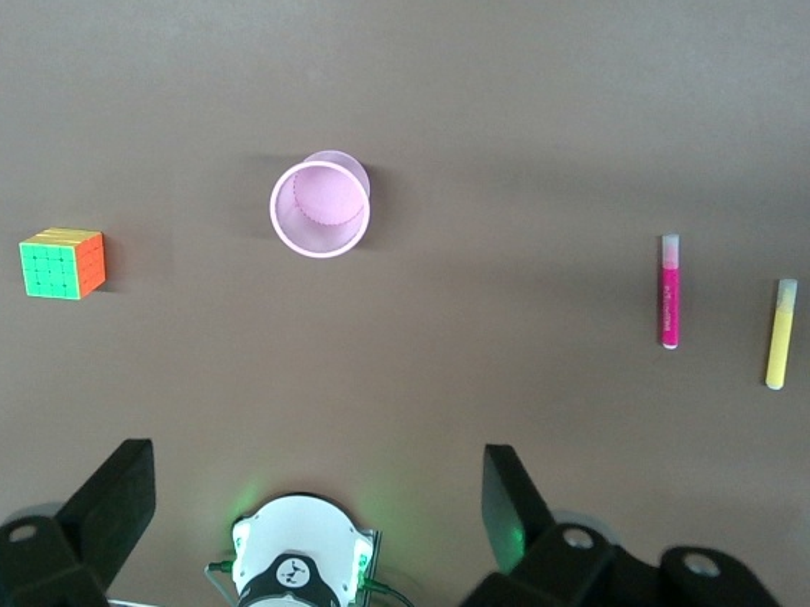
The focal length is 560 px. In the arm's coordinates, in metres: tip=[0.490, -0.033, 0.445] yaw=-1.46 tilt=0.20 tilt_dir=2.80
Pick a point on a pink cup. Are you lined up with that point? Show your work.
Pink cup: at (320, 206)
Spot straight below the gripper: (380, 214)
Gap right in the picture ≈ -0.063 m
Gap up in the picture ≈ 0.010 m
Picture right, in the arm's axes = (cos(yaw), sin(yaw)) = (cos(-1.46), sin(-1.46)) = (0.111, -0.994)
Picture up, in the arm's axes = (-sin(yaw), cos(yaw)) = (0.994, 0.111)
Move = gap right × picture right + gap up × picture up = -0.063 × (0.111, -0.994) + 0.010 × (0.994, 0.111) = (0.003, 0.064) m
Target = tip + move = (0.490, -0.033) + (0.003, 0.064) = (0.493, 0.031) m
Length of the move = √(0.003² + 0.064²) = 0.064 m
Lined up (within 0.02 m)? 0.064 ≥ 0.02, so no
